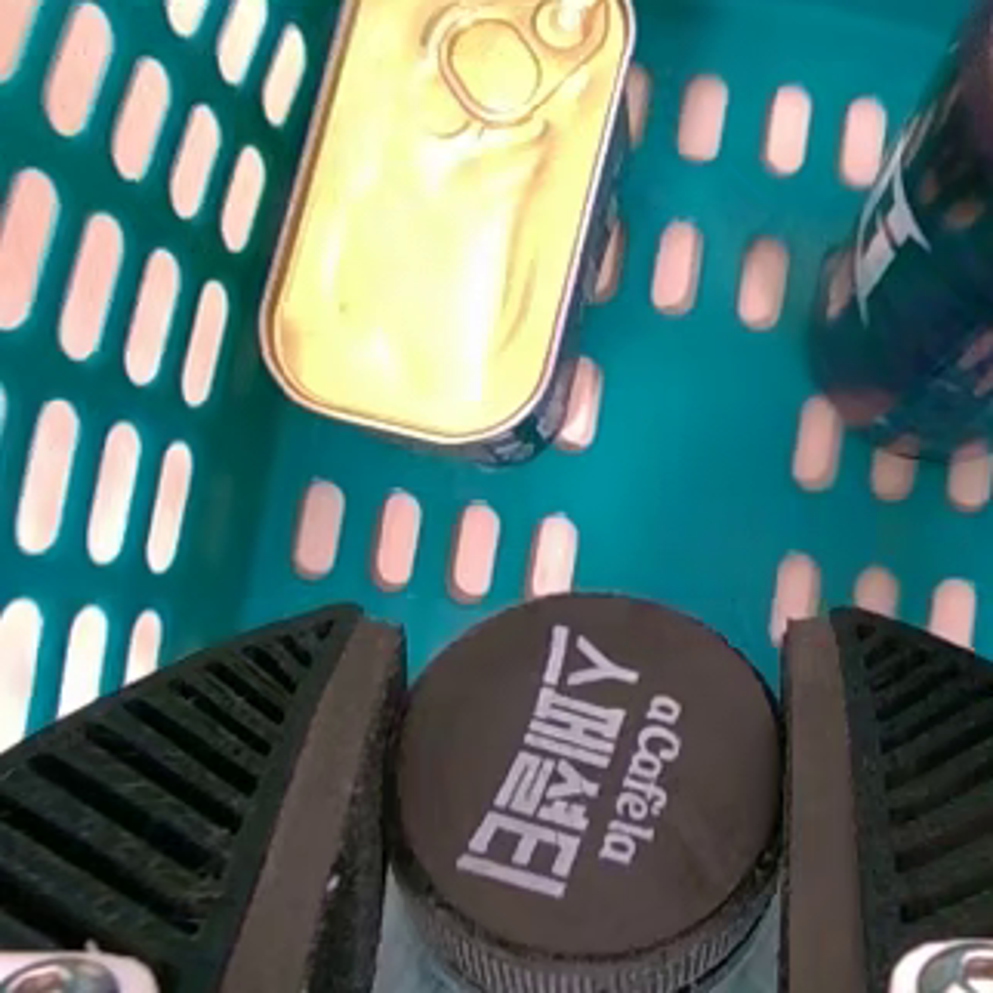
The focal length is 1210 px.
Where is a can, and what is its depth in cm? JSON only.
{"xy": [442, 238], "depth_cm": 23.0}
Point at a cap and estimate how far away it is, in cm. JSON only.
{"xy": [587, 824], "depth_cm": 10.8}
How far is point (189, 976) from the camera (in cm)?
7.6
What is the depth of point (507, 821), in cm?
10.8
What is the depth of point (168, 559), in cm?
24.3
